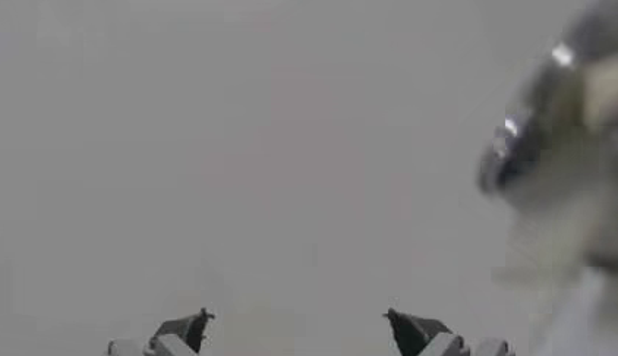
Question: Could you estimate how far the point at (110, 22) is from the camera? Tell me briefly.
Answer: Roughly 58.0 cm.

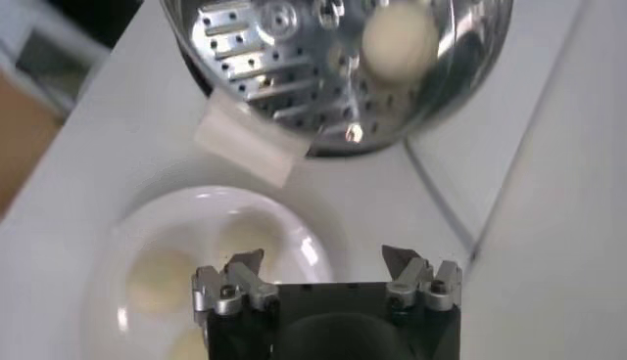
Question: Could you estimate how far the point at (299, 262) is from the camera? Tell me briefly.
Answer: Roughly 44.3 cm.

